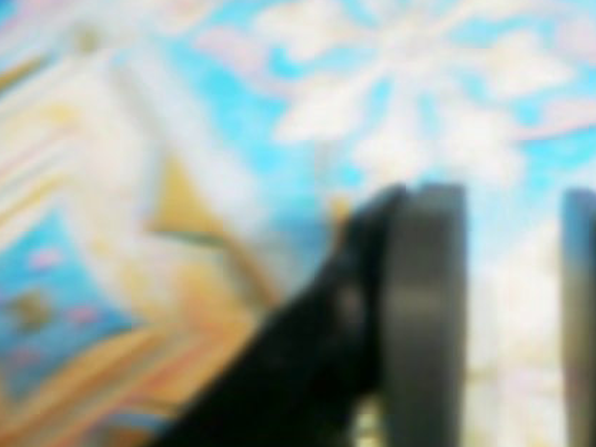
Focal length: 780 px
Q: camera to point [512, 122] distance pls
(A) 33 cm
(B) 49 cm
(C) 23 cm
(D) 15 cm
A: (D) 15 cm
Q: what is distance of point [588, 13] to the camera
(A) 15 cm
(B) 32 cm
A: (A) 15 cm
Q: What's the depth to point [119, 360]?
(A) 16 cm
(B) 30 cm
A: (A) 16 cm
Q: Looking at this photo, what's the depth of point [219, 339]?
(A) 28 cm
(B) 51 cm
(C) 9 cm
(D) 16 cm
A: (D) 16 cm
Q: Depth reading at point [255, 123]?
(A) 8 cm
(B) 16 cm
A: (B) 16 cm
